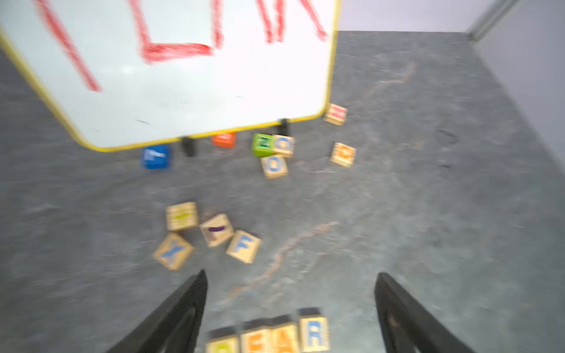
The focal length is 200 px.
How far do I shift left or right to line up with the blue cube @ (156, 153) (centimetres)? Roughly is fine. Left by 18 centimetres
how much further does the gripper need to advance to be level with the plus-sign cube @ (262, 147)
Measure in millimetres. 230 millimetres
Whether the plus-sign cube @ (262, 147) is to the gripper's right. Nope
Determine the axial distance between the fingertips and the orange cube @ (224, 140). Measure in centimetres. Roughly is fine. 24 centimetres
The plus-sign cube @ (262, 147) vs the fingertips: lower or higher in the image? Higher
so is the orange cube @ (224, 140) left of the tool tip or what Yep
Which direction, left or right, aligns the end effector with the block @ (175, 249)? Left
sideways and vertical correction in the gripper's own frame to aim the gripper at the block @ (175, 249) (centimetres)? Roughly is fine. Left by 13 centimetres, down by 10 centimetres
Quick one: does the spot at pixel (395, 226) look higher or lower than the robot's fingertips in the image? Higher
